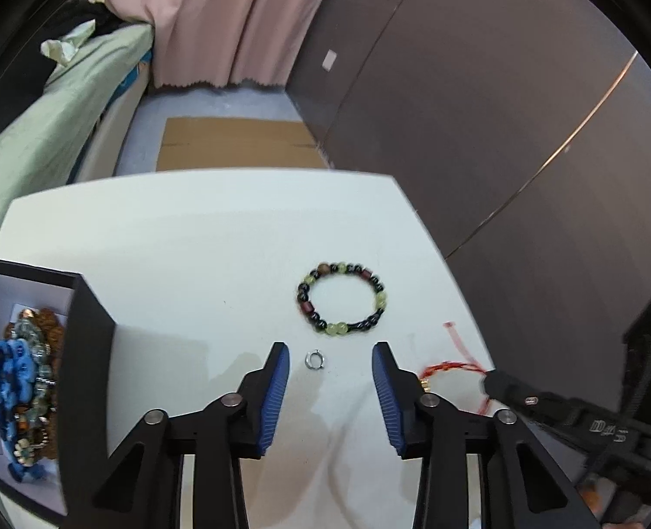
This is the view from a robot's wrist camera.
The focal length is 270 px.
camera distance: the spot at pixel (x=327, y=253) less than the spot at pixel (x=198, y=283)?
No.
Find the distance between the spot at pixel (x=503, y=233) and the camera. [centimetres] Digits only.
47.9
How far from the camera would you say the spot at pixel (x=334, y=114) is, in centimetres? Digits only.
97.7
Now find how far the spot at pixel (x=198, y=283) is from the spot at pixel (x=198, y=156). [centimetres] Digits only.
87.4
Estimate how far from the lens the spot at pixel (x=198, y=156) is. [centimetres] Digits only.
83.4
